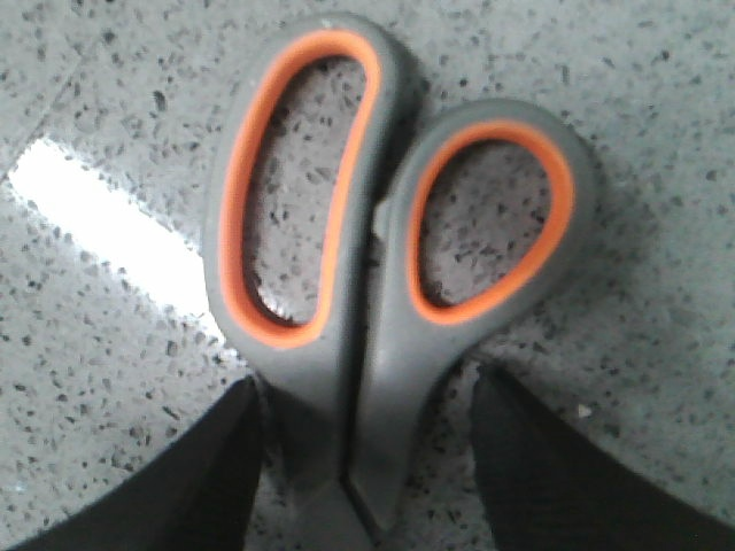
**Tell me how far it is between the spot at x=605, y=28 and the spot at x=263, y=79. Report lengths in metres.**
approximately 0.074 metres

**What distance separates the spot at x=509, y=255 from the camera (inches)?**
approximately 4.8 inches

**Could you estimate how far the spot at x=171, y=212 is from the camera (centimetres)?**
approximately 12.6 centimetres

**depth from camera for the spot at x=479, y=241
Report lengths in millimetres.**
approximately 123 millimetres

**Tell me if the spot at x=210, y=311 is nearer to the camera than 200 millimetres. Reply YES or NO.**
YES

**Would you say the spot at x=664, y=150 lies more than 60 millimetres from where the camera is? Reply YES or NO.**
YES

